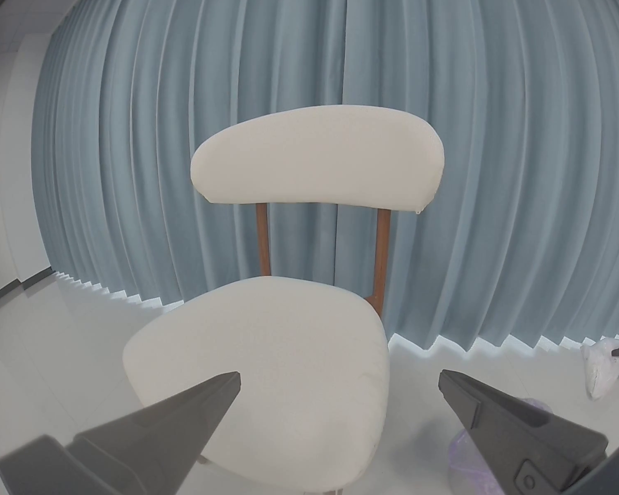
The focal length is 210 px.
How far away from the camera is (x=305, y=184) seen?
1.371 feet

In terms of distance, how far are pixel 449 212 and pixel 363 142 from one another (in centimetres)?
45.4

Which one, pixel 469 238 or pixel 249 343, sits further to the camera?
pixel 469 238

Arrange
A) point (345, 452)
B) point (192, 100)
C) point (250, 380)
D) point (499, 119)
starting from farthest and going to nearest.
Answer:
point (192, 100)
point (499, 119)
point (250, 380)
point (345, 452)

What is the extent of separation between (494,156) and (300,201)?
679 millimetres

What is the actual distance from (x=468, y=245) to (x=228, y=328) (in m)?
0.818

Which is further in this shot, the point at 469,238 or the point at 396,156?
the point at 469,238

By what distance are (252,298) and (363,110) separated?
1.314ft

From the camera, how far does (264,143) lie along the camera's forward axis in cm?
40.5

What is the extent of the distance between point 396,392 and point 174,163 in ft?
4.147

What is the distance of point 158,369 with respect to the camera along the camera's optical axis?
235mm

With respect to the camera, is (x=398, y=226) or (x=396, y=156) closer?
(x=396, y=156)

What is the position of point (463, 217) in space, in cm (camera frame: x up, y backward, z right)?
(10.6, -57.8, 48.5)

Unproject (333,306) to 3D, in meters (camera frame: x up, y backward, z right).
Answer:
(-0.108, -0.379, 0.042)

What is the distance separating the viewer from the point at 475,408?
4.9 centimetres

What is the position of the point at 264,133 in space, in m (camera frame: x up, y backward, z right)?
(0.226, -0.403, -0.092)

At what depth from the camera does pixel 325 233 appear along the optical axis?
0.700 m

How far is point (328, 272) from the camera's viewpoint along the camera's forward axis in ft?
2.452

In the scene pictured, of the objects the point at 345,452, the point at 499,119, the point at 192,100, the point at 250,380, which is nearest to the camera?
the point at 345,452

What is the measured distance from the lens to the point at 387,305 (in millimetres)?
713

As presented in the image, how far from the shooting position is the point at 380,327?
33.5cm

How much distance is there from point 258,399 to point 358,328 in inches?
7.24

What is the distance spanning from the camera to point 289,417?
18.4 cm
